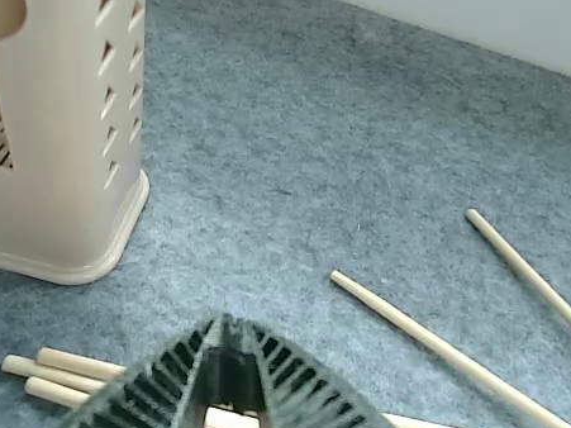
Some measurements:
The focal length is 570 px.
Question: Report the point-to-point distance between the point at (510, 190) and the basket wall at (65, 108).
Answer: 24.1 centimeters

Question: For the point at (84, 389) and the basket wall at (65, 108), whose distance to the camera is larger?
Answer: The point at (84, 389)

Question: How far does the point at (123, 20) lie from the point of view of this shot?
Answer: 17.4 centimeters

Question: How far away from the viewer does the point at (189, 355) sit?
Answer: 10.9 centimeters

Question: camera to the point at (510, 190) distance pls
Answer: 31.6 centimeters

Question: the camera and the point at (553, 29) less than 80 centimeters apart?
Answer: Yes

